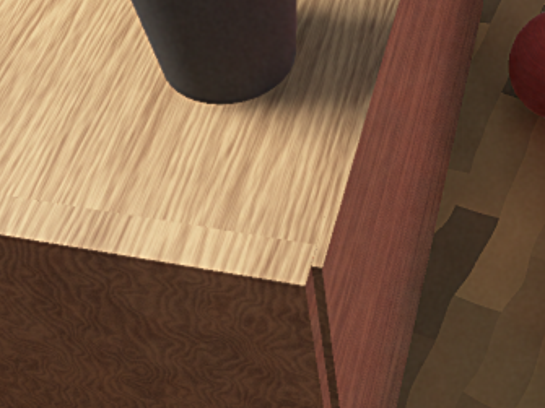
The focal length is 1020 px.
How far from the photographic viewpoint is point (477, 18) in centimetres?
77.6

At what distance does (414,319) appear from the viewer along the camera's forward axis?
63.5 centimetres

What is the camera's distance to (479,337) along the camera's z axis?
63.1 centimetres

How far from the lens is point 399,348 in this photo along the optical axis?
1.890 feet

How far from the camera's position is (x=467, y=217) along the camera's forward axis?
68.8 centimetres

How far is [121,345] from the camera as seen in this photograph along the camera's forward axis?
0.382 meters

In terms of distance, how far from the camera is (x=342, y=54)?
0.373 metres

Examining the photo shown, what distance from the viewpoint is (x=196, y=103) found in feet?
1.201
